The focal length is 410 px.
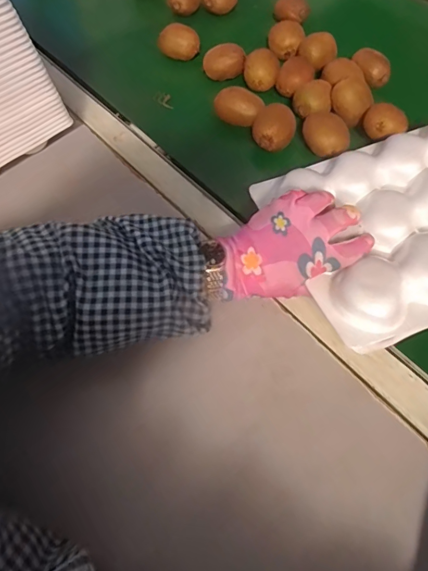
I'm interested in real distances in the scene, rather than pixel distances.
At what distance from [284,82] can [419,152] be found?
0.222m

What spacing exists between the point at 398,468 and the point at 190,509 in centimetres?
16.2

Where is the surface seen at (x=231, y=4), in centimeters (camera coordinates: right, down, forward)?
(3.1, -50.4, 66.2)

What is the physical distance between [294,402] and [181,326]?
0.115 metres

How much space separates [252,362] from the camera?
37.9cm

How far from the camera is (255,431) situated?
362 millimetres

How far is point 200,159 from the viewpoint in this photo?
1.933ft

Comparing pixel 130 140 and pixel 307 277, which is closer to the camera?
pixel 307 277

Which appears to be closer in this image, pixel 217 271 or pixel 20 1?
pixel 217 271

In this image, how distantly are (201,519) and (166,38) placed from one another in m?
0.602

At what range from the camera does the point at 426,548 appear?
0.318 metres

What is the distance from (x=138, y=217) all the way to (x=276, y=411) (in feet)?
0.681

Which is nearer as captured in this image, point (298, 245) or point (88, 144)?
point (298, 245)

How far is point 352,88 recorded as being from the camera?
496mm

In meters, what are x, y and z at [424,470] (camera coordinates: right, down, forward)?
(0.165, 0.140, 0.339)

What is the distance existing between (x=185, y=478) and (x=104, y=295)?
156 millimetres

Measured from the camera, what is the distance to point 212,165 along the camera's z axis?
58.1cm

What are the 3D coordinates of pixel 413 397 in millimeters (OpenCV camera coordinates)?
(174, 94, 368)

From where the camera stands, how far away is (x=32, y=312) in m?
0.340

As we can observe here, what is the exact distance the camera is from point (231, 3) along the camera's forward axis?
0.663 meters

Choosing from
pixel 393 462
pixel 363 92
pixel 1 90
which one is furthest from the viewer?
pixel 363 92

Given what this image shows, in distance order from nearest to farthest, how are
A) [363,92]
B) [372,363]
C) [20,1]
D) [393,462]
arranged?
[393,462]
[372,363]
[363,92]
[20,1]

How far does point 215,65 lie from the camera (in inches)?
22.09
